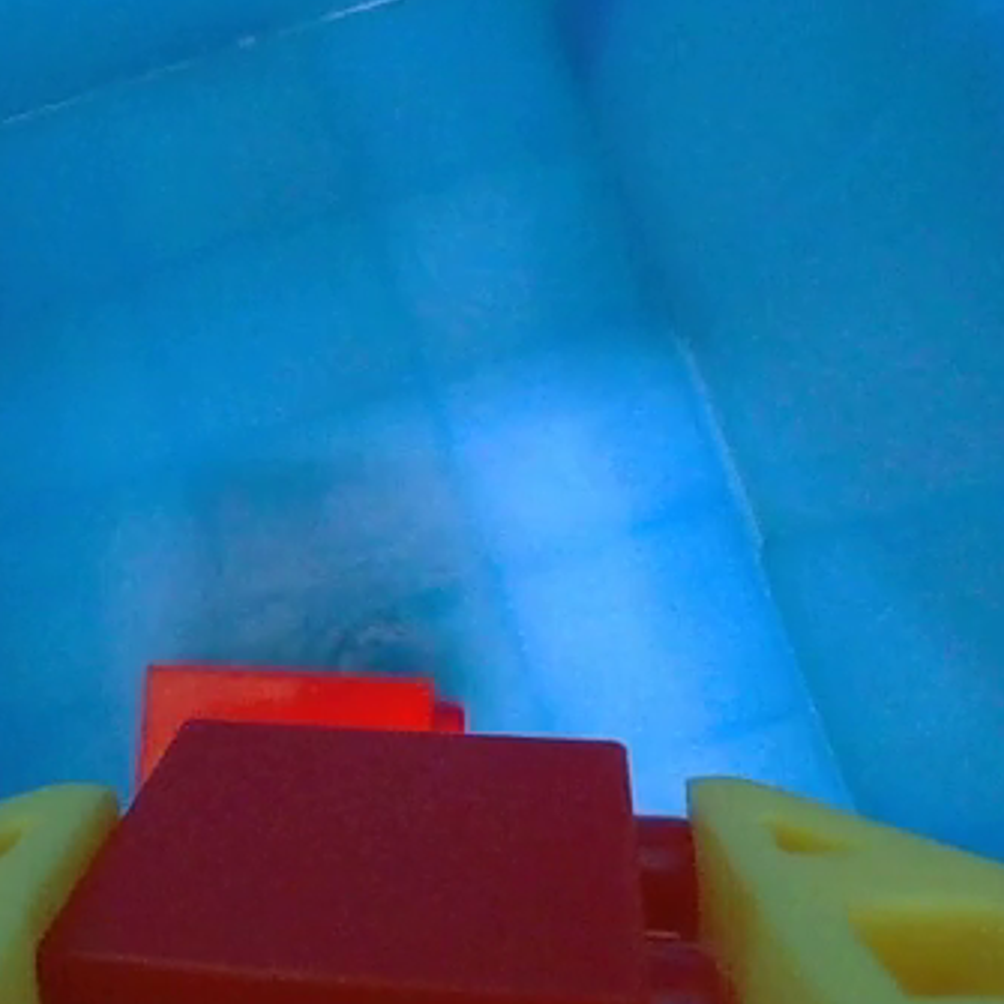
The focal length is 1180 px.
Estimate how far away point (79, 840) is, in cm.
8.1
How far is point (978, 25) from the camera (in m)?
0.097
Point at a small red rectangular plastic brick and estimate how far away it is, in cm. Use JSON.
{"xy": [343, 918], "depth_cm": 7.3}
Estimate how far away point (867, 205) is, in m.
0.124
